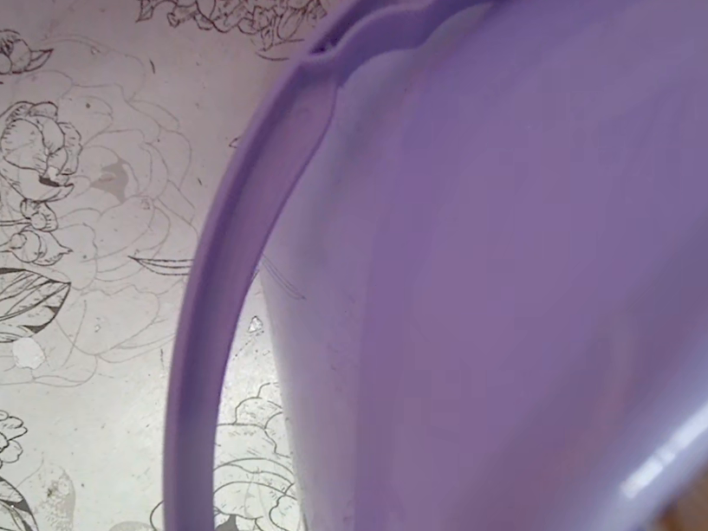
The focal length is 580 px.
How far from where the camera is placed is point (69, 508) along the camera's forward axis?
24.2 cm

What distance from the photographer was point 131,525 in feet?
0.820

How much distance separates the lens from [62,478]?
9.39 inches

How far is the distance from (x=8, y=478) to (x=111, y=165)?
0.422 feet

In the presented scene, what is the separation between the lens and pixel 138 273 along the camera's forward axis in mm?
230

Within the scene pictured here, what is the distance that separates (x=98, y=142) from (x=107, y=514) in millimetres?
147

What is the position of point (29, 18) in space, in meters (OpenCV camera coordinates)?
(-0.110, -0.077, 0.206)

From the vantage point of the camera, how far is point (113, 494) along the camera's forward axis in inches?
9.64

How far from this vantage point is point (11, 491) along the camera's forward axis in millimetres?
234

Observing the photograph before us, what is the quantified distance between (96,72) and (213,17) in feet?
0.149

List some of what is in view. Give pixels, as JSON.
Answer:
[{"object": "hanging handle", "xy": [191, 374]}]

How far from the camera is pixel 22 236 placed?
0.218m

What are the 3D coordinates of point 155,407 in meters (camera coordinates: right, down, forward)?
(-0.084, 0.057, 0.242)

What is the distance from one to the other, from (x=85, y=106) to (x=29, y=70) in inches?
0.78

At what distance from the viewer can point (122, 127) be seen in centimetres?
21.9
